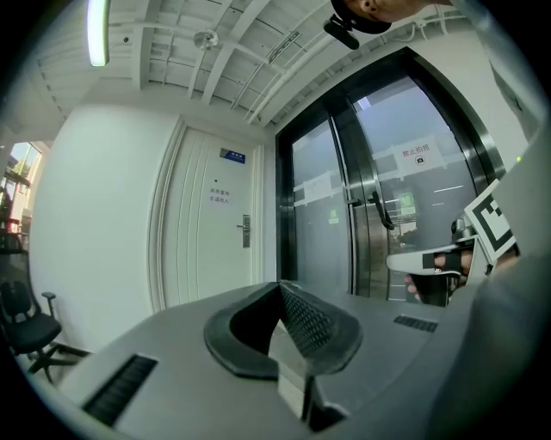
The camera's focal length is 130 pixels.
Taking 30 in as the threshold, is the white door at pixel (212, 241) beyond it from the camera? yes
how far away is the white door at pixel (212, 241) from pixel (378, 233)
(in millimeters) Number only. 1300
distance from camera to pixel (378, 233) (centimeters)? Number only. 73.1
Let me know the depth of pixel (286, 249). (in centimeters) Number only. 142.6
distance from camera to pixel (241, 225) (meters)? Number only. 1.274
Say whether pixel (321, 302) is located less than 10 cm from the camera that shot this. yes
